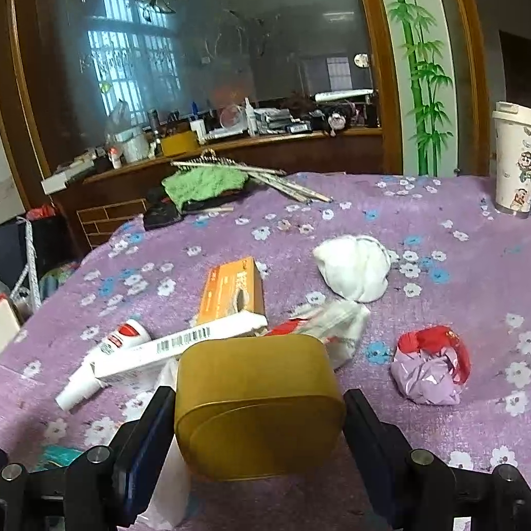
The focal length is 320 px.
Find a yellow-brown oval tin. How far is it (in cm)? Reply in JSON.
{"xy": [258, 408], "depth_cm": 9.7}
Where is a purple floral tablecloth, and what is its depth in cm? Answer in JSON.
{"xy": [520, 284], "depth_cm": 24.4}
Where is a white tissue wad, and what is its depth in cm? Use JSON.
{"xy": [353, 266], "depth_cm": 25.8}
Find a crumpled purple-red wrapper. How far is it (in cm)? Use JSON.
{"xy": [430, 364], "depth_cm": 17.6}
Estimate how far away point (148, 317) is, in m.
0.31
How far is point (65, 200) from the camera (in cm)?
102.7
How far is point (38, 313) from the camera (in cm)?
35.7
